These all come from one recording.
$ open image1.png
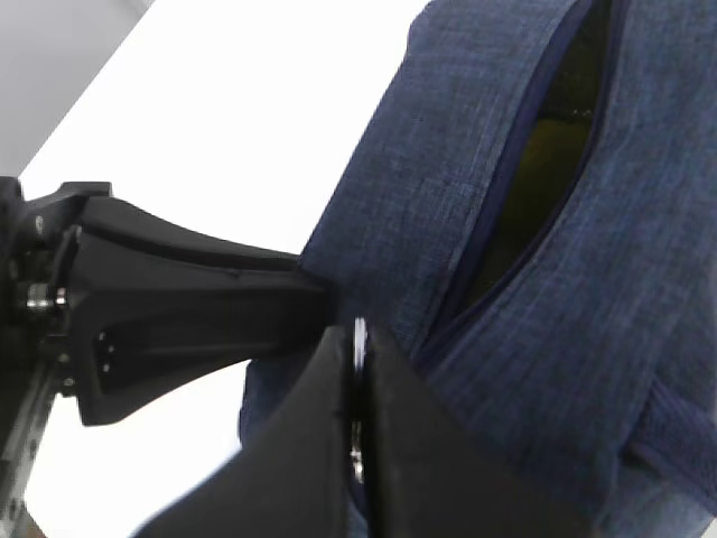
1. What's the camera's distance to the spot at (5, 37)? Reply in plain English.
The spot at (5, 37) has a depth from the camera of 0.778m.
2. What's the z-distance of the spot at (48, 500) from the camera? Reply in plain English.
The camera is separated from the spot at (48, 500) by 0.419m.
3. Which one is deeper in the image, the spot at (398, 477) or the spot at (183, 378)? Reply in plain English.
Of the pair the spot at (183, 378) and the spot at (398, 477), the one farther out is the spot at (183, 378).
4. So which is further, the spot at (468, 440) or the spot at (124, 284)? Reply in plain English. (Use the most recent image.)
Measured from the camera, the farther of the spot at (468, 440) and the spot at (124, 284) is the spot at (124, 284).
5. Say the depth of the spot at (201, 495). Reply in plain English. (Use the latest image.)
From the lens, the spot at (201, 495) is about 0.063m away.
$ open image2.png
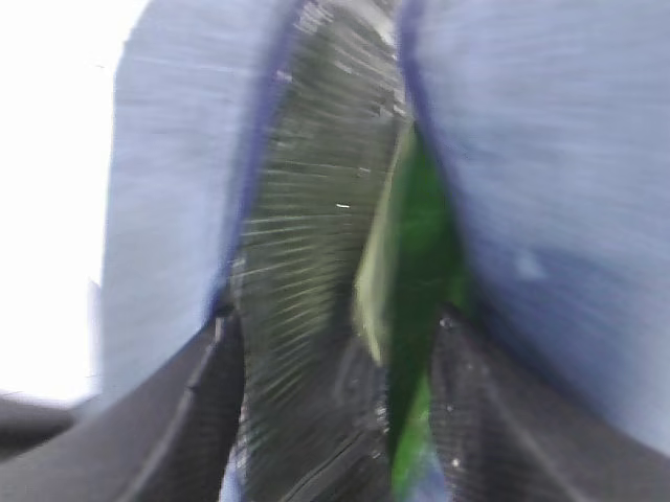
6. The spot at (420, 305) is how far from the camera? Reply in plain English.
The spot at (420, 305) has a depth from the camera of 0.123m.
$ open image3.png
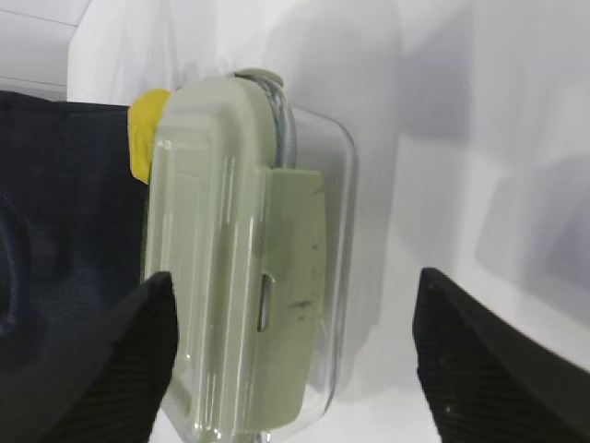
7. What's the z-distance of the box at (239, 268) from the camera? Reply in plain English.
The range from the camera to the box at (239, 268) is 0.145m.
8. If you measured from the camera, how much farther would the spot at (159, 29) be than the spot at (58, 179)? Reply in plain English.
From the camera, the spot at (159, 29) is more distant than the spot at (58, 179) by 0.069m.
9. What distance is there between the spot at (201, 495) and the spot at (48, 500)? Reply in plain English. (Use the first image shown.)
Going straight from the spot at (201, 495) to the spot at (48, 500) covers 0.448m.
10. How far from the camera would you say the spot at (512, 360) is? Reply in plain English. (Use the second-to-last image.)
The camera is separated from the spot at (512, 360) by 0.092m.
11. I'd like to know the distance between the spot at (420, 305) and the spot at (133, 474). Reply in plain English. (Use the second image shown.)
The Euclidean distance from the spot at (420, 305) to the spot at (133, 474) measures 0.077m.
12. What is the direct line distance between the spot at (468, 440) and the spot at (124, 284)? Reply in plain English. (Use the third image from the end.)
The direct distance between the spot at (468, 440) and the spot at (124, 284) works out to 0.129m.
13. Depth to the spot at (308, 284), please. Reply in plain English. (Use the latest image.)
The camera sees the spot at (308, 284) at a depth of 0.150m.
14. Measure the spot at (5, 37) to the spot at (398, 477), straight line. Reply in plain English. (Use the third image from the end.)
In the real scene, the spot at (5, 37) and the spot at (398, 477) are separated by 0.931m, point to point.
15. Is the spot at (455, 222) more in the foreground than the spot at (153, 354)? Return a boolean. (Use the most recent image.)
False
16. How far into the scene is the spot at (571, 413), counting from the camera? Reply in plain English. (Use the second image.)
From the look of it, the spot at (571, 413) is 0.076m from the camera.
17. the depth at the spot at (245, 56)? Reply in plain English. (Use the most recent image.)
The depth at the spot at (245, 56) is 0.271m.
